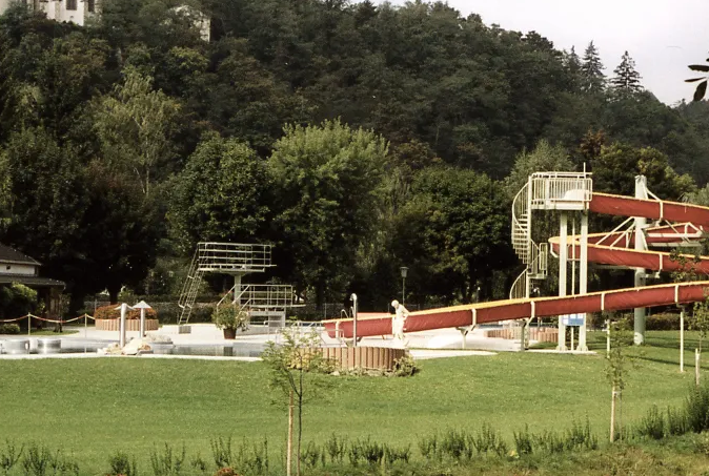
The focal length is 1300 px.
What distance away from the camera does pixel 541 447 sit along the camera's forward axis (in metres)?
23.9

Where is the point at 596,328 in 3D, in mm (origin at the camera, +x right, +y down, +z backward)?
(11853, 4423, -63384)

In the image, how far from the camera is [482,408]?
102 feet

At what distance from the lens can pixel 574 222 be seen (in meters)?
55.4

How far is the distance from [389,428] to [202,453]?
538 centimetres

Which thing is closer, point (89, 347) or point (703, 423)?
point (703, 423)

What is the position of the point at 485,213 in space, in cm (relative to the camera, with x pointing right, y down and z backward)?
(732, -135, -7272)

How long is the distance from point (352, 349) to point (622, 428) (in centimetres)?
1066

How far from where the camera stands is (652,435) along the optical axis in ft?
83.8

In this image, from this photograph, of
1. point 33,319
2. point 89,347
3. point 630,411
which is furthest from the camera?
point 33,319

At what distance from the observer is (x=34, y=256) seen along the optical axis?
6057 cm

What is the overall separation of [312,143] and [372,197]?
4.32 meters

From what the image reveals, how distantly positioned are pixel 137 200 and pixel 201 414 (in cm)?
3882

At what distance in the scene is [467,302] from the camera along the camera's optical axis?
250 feet

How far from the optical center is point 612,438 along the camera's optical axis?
25110 mm

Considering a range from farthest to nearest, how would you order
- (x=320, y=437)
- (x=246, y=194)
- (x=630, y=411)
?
(x=246, y=194)
(x=630, y=411)
(x=320, y=437)

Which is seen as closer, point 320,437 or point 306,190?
point 320,437

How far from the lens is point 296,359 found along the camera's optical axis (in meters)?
21.4

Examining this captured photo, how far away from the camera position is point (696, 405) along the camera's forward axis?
86.5ft

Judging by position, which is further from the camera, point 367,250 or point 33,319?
point 367,250

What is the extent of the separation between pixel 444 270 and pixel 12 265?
2573 centimetres

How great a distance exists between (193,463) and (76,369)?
13357 millimetres

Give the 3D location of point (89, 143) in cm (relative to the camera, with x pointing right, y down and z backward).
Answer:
(-1454, -520, -7192)
